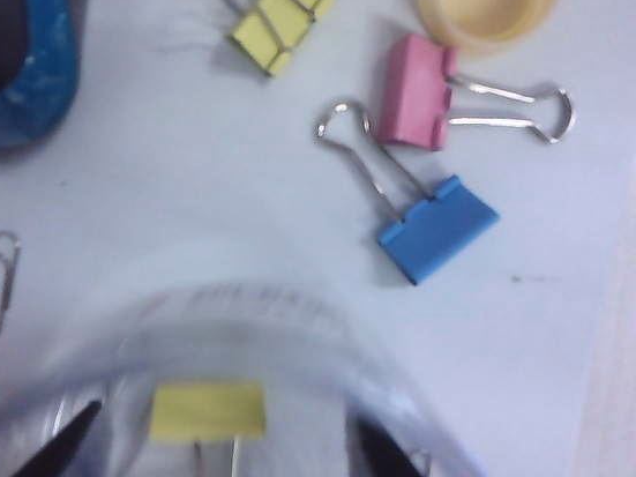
**What's the along-axis gap between the gripper tips and the box at pixel [245, 321] (centimetres)? A rough figure will do. Say it as you would aloud.**
four centimetres

